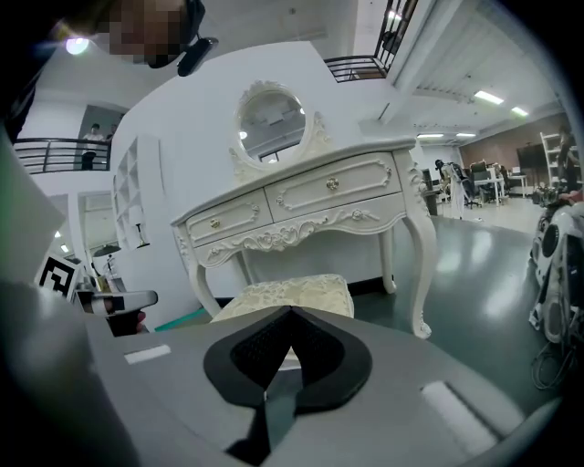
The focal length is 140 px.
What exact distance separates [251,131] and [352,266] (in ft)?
3.571

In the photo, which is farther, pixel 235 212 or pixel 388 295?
pixel 388 295

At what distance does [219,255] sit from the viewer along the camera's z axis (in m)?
0.471

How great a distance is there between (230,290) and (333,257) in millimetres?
856

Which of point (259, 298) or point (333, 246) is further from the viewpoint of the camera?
point (333, 246)

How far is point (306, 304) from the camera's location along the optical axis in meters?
0.285

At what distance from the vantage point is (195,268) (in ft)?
1.745

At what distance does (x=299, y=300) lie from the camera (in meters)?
0.302

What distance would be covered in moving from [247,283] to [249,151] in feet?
2.851

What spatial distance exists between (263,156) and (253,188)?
514 millimetres

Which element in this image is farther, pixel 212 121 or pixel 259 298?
pixel 212 121

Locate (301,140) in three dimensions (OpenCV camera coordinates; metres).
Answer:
(0.054, -0.542, 0.678)

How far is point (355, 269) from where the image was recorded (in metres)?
0.796

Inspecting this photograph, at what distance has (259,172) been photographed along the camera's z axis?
2.516ft

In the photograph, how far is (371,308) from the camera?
2.179 feet

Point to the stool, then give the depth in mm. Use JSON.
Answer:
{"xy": [287, 294], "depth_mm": 340}

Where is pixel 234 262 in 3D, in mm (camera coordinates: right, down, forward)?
(-373, 160, 862)

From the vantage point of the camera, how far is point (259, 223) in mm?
434
